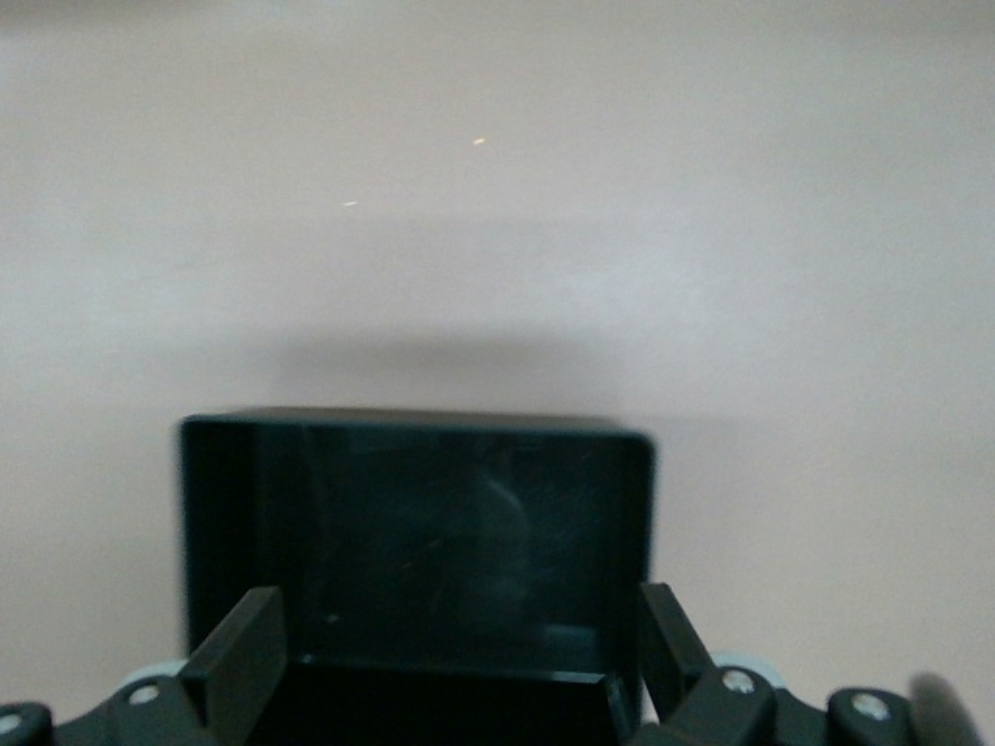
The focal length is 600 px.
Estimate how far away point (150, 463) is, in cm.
51.3
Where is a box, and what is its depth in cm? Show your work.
Location: (454, 558)
Endpoints: (185, 577), (644, 577)
Size in the image = 644 - 185 = 459 px
Real size: about 33.3 cm
Depth = focal length * real size / size in the image = 600 * 33.3 / 459 = 43.5 cm
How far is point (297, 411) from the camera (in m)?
0.500
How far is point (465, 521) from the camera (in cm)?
47.4
